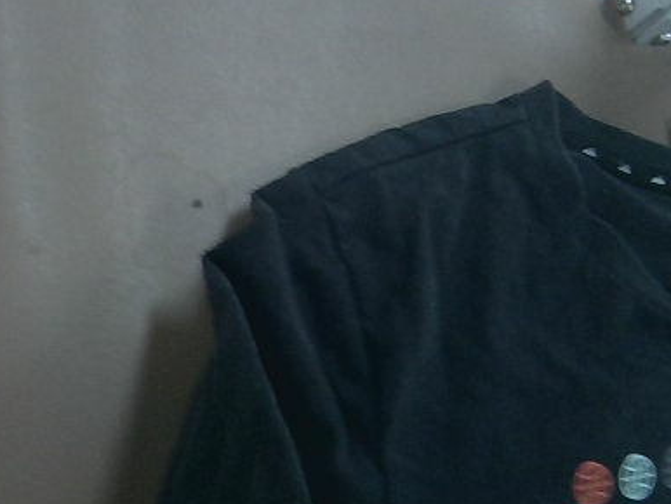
front-most of the spot at (x=106, y=376), the spot at (x=233, y=157): spot at (x=106, y=376)
depth reading for the spot at (x=65, y=346) (cm): 24.9
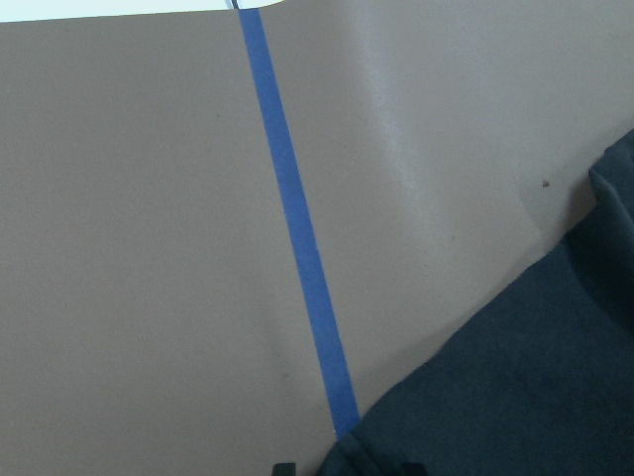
depth reading for the spot at (x=78, y=336) (cm): 16.5
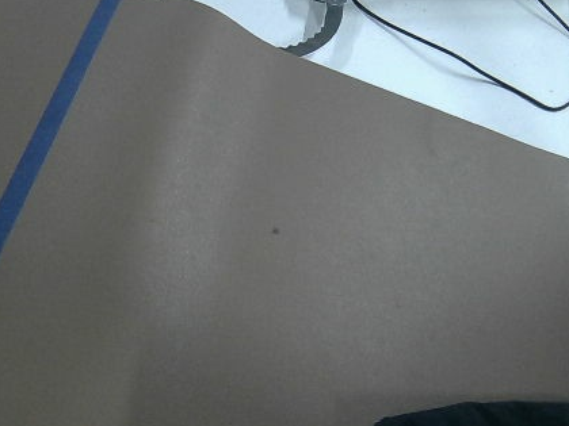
depth reading for the spot at (x=375, y=395) (cm): 29.4
